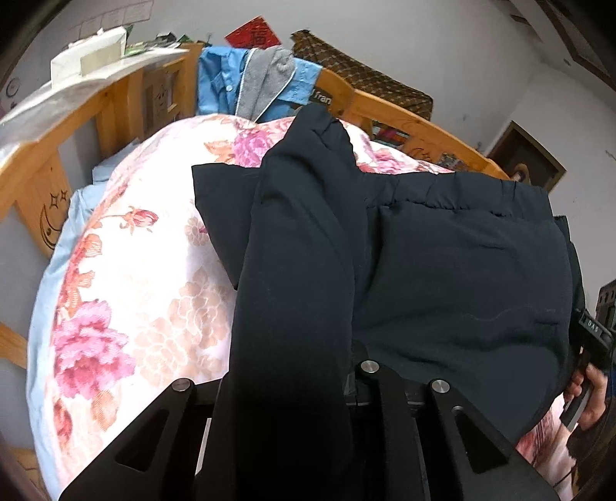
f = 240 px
<question>Give me the range from the camera to the brown patterned cloth at (366, 81). Measure in centimetres.</question>
<answer>Around 149.8 centimeters.</answer>
<question>Does point (126, 325) or point (107, 244) sit farther from the camera?</question>
<answer>Point (107, 244).</answer>
<question>Which sits further from the lens, point (206, 153) or the floral quilt at (146, 293)?</question>
<answer>Point (206, 153) is deeper.</answer>
<question>Could you estimate how far point (284, 70) is from the camera, in centimetres?</question>
<answer>61.6 centimeters, roughly.</answer>
<question>How much greater is the camera distance to point (152, 283) than to point (129, 335), in centimetres?</question>
<answer>Depth difference is 3.5 centimeters.</answer>
<question>how far between the brown patterned cloth at (366, 81) and point (129, 335)
Measure in centimetres.</question>
<answer>The distance is about 212.2 centimeters.</answer>
